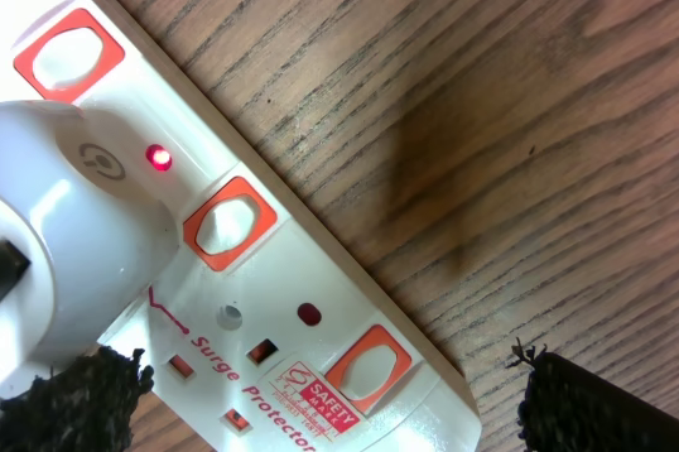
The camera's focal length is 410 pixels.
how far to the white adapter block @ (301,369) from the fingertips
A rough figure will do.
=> About 2 cm from the white adapter block @ (301,369).
